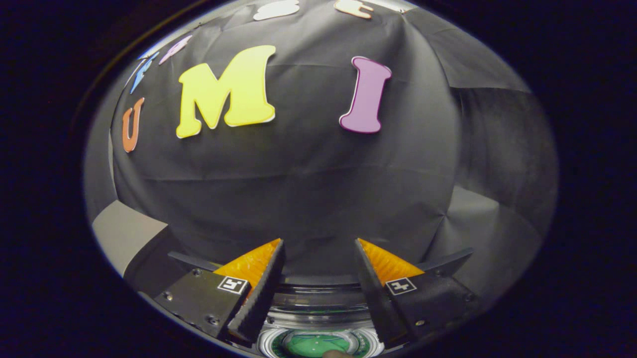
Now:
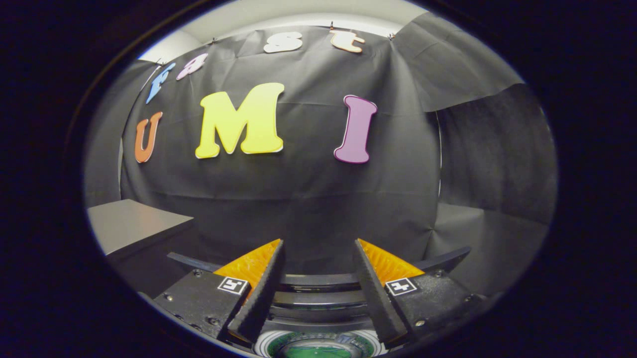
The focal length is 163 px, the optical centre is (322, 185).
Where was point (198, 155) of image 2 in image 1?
[179, 134]
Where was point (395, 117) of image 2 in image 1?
[412, 84]
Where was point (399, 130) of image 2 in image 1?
[417, 99]
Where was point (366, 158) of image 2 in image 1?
[377, 127]
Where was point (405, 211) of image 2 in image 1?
[417, 191]
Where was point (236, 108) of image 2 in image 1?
[217, 78]
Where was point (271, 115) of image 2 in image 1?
[259, 79]
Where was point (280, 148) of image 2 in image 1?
[272, 117]
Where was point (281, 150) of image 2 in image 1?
[273, 119]
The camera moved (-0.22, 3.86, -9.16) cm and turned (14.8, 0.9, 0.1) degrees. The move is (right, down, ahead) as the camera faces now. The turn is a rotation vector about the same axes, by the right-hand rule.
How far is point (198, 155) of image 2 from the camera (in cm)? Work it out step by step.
In image 1: (179, 134)
Lens distortion: too large to triangulate
Estimated depth ≈ 48.7 cm
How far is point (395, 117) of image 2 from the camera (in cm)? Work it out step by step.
In image 1: (412, 84)
Lens distortion: too large to triangulate
Estimated depth ≈ 56.5 cm
